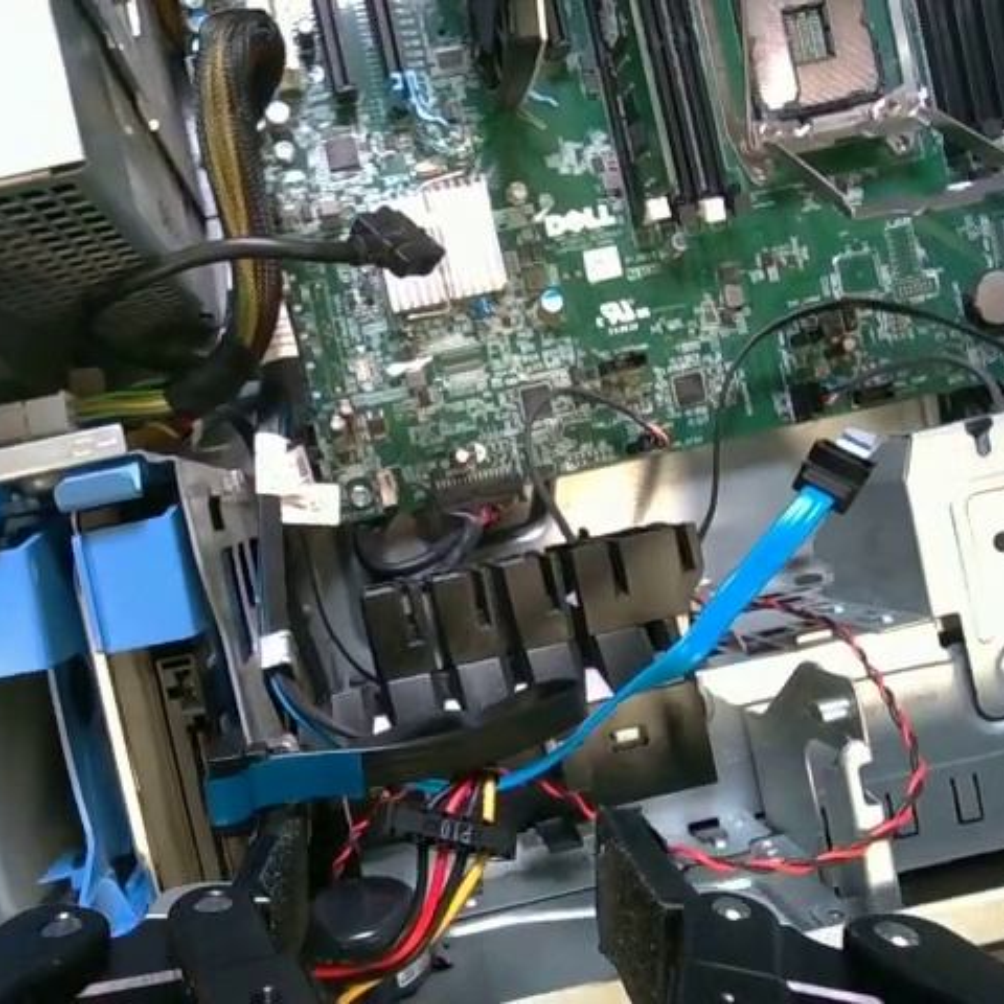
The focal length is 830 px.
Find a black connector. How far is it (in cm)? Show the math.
Pixel: (390, 241)
Opposite edges: (352, 227), (443, 258)
Span in the image = √((443 − 352)² + (258 − 227)²) = 96 px
Real span ≈ 2.9 cm
Distance from the camera = focal length × real span / span in the image = 830 × 2.9 / 96 = 25.1 cm
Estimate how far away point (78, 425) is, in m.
0.235
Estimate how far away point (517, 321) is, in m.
0.313
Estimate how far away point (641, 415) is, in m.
0.315
